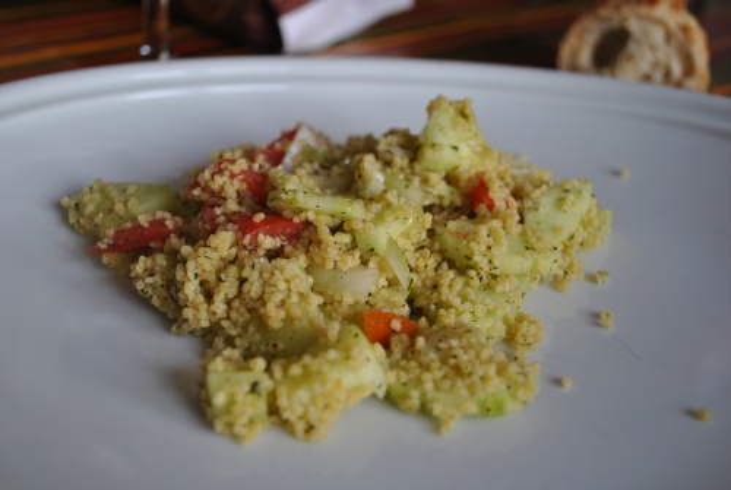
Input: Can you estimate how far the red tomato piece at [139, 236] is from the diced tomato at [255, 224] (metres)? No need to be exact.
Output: About 0.03 meters, straight-line.
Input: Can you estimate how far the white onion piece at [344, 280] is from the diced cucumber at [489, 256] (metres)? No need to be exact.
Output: About 0.03 meters, straight-line.
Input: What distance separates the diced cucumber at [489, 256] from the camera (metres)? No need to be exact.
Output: 0.33 meters.
